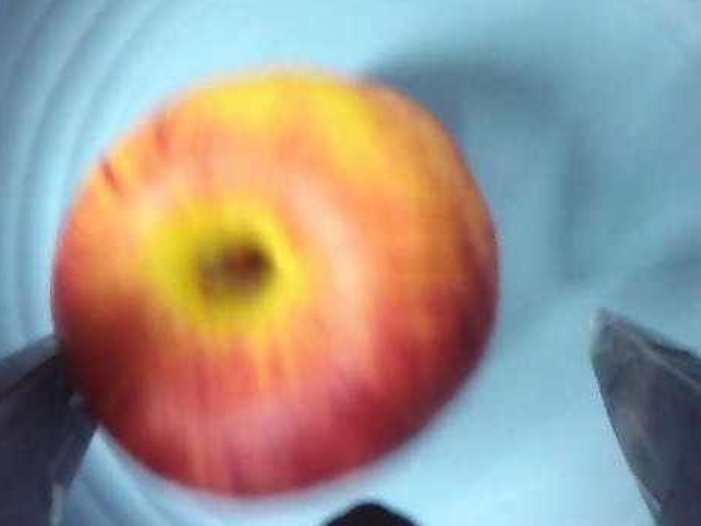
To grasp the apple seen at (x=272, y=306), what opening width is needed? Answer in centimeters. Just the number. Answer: 6.2
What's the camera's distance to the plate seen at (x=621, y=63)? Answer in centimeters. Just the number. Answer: 14.4
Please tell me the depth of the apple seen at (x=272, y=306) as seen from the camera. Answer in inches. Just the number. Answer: 3.5
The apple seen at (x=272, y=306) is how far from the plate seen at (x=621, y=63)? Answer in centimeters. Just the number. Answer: 9.6
